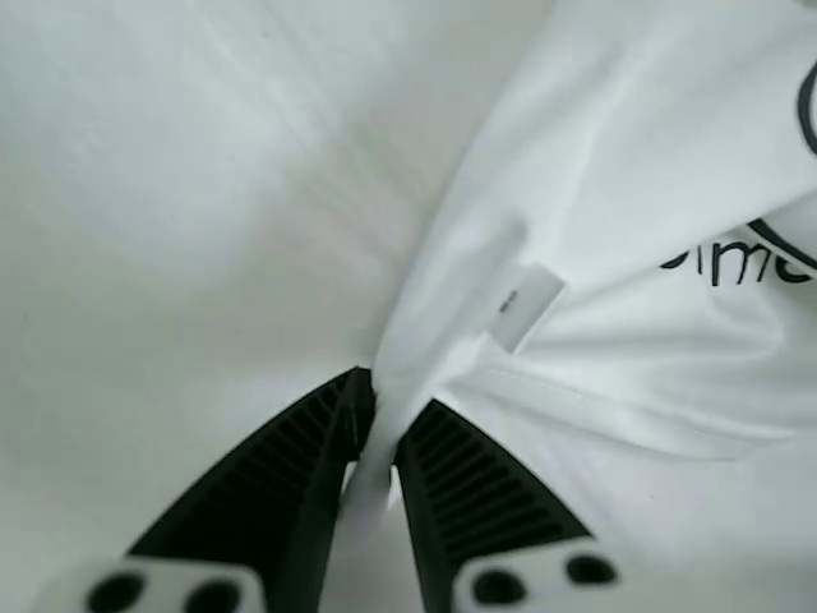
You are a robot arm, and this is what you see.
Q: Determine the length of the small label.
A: 0.9 in
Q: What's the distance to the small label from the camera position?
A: 6.0 in
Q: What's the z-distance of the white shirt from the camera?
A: 6.0 in
